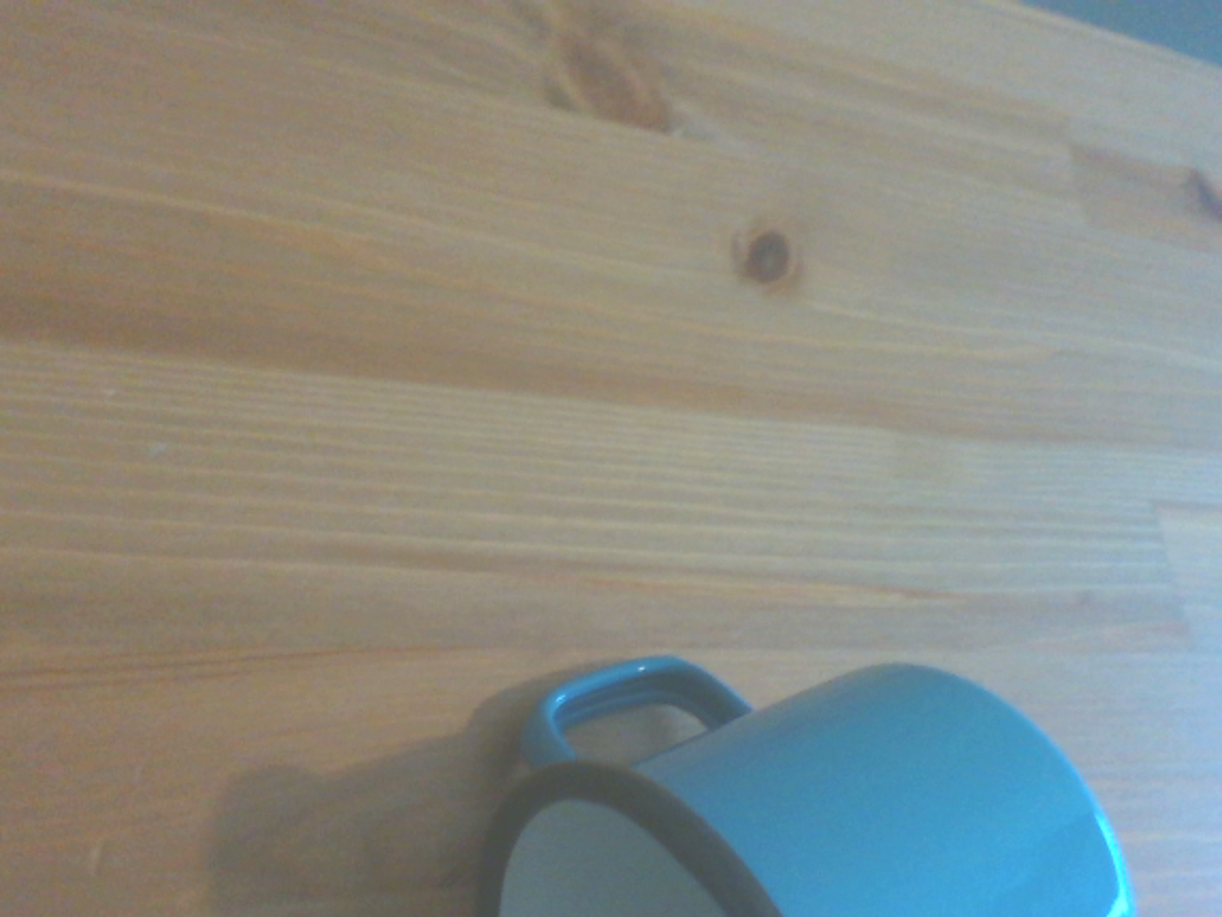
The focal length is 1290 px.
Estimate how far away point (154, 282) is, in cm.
25.9
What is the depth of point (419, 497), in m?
0.27
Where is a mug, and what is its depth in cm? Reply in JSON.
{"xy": [854, 851], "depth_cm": 19.0}
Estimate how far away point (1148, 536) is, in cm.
37.1
